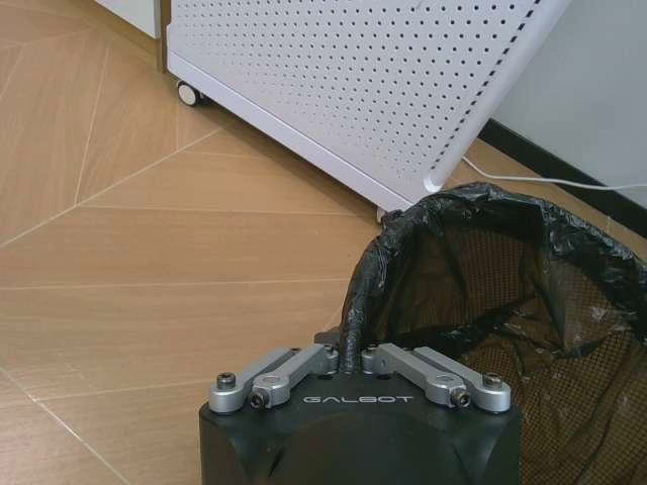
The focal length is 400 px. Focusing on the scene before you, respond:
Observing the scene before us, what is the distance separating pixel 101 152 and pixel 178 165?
0.406 feet

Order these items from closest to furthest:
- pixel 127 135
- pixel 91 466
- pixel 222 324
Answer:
pixel 91 466 < pixel 222 324 < pixel 127 135

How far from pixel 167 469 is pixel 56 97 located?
0.670 m

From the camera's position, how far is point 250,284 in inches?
23.25

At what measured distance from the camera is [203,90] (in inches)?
29.42

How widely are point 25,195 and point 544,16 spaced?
2.341ft

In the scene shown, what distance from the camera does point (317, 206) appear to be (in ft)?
2.395

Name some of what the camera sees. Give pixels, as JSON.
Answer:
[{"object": "bin", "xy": [495, 273]}]

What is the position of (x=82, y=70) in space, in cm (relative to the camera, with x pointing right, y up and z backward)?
(-47.8, 35.6, -78.1)

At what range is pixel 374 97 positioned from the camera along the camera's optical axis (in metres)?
0.575

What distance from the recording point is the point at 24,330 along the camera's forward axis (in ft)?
1.525

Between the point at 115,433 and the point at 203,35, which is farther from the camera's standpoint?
the point at 203,35

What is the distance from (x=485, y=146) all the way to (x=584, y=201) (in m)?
0.282

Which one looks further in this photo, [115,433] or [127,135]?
[127,135]

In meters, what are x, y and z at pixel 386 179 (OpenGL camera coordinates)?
(0.102, 0.114, -0.649)

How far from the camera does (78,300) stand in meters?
0.503

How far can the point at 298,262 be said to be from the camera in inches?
25.18

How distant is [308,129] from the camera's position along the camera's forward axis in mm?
670
